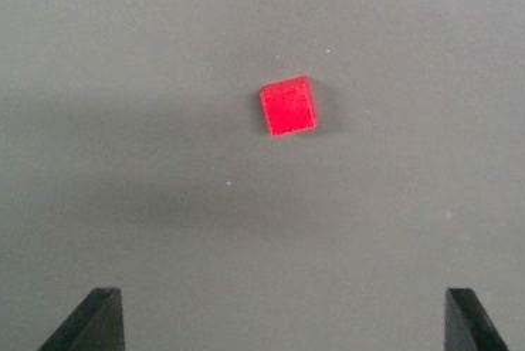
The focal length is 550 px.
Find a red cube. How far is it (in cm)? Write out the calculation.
Position in the image: (287, 101)
Edge pixels: (283, 81), (295, 133)
Size in pixels = √((295 - 283)² + (133 - 81)²) = 53 px
True size ≈ 4.2 cm
Distance = focal length × true size / size in pixels = 550 × 4.2 / 53 = 43.6 cm
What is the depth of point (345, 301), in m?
0.489
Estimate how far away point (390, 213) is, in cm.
47.0
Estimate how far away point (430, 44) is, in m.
0.439
